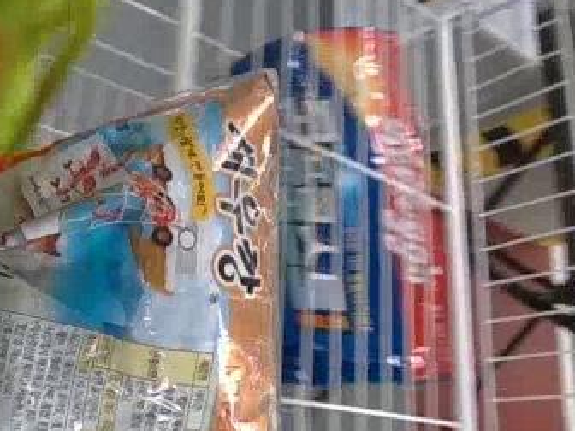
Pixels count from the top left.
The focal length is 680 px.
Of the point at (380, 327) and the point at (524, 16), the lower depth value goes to the point at (380, 327).
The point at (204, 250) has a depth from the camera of 191 mm.
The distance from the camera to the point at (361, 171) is 506 mm.
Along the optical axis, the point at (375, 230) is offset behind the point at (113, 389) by 326 mm.
